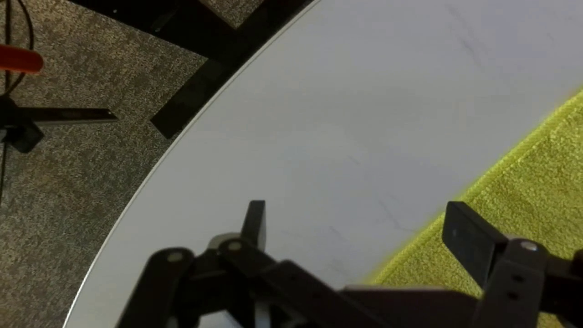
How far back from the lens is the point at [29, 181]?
44.3 in
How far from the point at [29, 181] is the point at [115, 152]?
13.1 in
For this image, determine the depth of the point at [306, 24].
7.8 in
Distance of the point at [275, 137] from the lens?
8.4 in
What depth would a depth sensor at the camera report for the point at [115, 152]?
42.2 in
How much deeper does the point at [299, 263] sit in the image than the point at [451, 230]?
3.0 in
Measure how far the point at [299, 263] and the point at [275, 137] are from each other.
3.5 in
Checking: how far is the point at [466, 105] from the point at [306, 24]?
4.1 in
